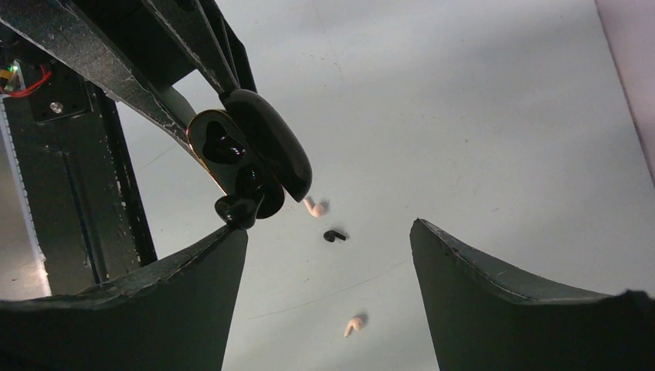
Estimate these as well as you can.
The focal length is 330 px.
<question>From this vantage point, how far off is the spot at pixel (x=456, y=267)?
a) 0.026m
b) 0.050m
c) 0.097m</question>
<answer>c) 0.097m</answer>
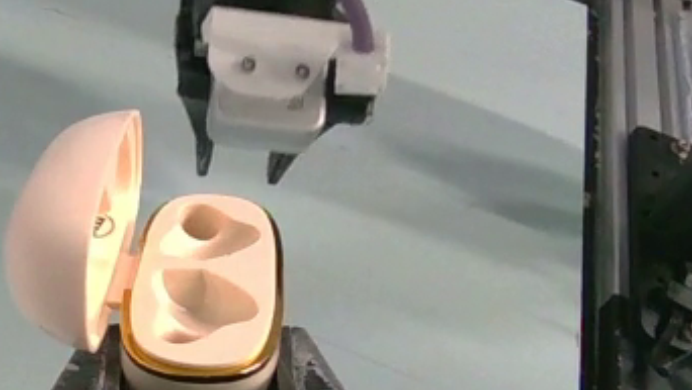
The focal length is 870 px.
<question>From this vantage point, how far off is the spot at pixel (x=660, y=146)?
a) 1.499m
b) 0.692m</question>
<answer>b) 0.692m</answer>
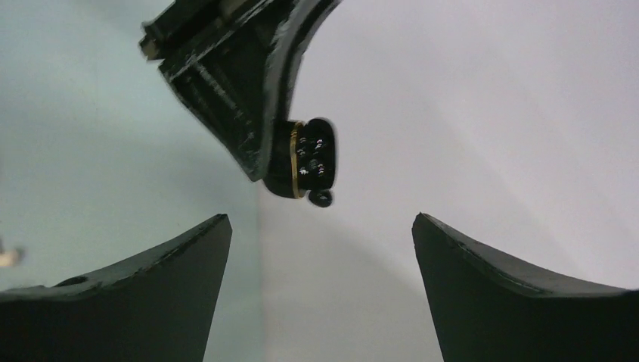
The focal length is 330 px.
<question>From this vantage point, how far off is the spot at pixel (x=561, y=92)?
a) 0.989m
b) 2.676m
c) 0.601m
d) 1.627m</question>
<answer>c) 0.601m</answer>
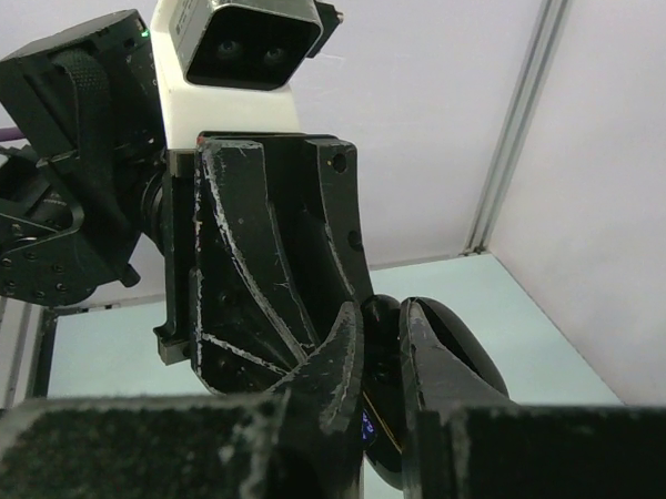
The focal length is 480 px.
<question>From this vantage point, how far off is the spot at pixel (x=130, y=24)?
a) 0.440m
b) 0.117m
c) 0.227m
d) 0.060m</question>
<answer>c) 0.227m</answer>
